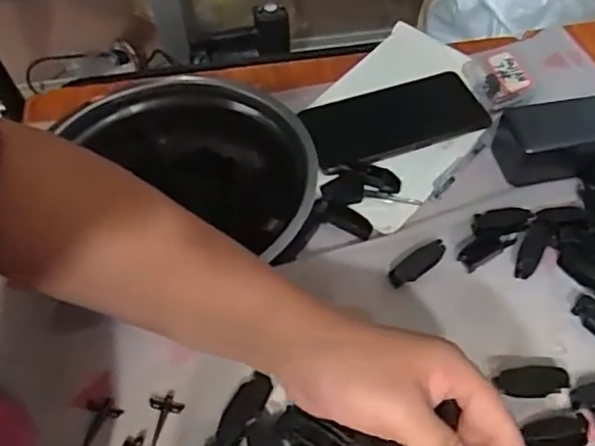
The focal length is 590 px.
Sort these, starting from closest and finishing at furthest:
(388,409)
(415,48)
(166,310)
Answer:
(388,409), (166,310), (415,48)

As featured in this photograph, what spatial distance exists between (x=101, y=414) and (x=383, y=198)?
9.83 inches

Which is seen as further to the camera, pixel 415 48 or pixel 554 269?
pixel 415 48

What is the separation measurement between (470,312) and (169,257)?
0.23 meters

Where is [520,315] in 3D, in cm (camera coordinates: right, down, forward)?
(16.7, 6.8, 42.2)

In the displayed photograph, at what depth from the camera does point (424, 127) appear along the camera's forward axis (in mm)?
504

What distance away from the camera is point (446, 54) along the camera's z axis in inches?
21.75

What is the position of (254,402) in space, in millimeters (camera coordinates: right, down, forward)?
(-24, 113, 392)

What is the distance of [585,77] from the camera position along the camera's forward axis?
1.783 feet

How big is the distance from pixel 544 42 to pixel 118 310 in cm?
47.2

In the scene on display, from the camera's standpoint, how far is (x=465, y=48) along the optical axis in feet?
1.90

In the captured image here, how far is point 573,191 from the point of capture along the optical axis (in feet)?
1.55

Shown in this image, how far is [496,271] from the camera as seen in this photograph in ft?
1.43

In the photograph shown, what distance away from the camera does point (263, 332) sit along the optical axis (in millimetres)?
286

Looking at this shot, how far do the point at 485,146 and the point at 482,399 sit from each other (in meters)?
0.29

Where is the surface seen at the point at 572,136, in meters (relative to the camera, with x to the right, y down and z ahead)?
(0.228, -0.071, 0.453)

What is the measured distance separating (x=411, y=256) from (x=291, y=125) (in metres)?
0.14

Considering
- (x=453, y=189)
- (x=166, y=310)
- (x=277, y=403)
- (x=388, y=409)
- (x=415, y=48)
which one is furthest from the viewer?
(x=415, y=48)

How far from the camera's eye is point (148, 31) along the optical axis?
1504 millimetres

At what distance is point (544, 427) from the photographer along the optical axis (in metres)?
0.36

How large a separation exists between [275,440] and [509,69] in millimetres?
368

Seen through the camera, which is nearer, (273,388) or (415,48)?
(273,388)

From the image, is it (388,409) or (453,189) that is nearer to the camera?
(388,409)
